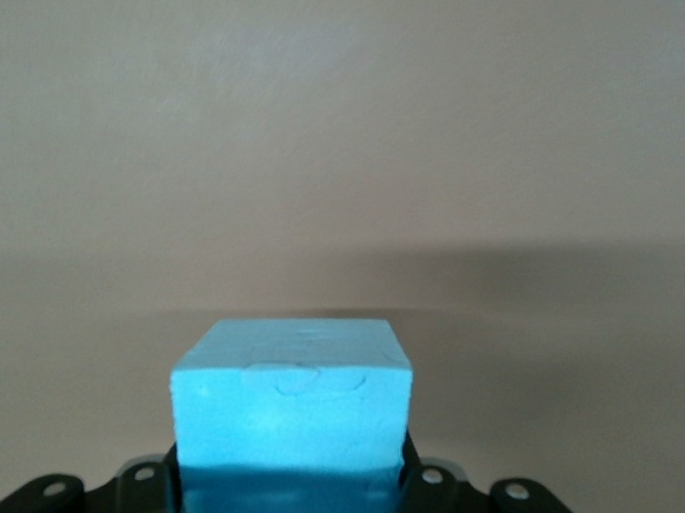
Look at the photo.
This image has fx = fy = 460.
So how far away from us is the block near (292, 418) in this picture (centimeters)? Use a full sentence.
Along the camera's viewing axis, the block near (292, 418) is 11.9 cm out.
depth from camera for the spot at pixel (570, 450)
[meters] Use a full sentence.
From where the picture was taken, the spot at pixel (570, 450) is about 0.239 m away.
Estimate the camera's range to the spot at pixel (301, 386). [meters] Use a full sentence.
The spot at pixel (301, 386) sits 0.117 m from the camera.
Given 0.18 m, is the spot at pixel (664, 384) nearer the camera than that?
nope
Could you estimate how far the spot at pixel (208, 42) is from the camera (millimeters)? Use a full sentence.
The spot at pixel (208, 42) has a depth from the camera of 212 mm.
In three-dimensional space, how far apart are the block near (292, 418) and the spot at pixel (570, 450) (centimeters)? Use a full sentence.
A string stretched from the block near (292, 418) to the spot at pixel (570, 450) would measure 18.9 cm.
